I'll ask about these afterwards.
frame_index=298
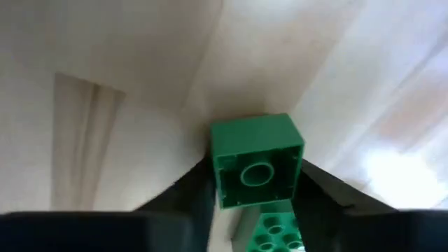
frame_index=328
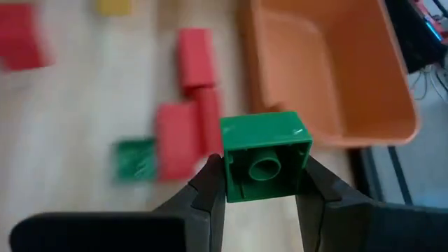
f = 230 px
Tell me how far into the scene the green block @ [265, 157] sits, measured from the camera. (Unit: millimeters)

81 mm

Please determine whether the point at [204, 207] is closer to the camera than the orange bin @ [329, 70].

yes

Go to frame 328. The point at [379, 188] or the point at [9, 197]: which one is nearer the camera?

the point at [9, 197]

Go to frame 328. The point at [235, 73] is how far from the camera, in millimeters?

251 mm

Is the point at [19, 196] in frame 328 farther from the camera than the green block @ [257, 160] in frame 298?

yes

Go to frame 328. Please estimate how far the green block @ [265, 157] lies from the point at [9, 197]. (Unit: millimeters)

186 mm

